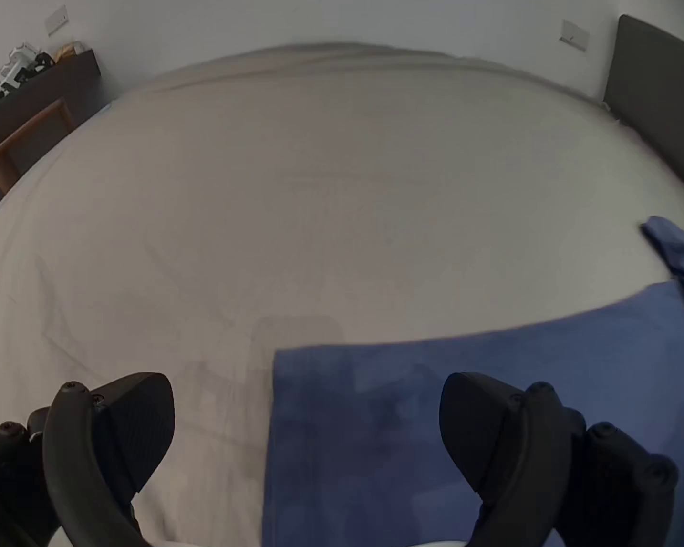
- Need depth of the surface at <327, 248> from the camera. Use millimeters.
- 185 mm
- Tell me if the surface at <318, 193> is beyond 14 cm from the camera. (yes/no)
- yes
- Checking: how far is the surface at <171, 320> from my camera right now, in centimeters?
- 14.8 cm
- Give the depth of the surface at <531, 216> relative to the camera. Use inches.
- 8.3 in
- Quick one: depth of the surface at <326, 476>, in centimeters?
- 10.4 cm
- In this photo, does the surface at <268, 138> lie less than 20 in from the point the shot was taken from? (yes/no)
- yes
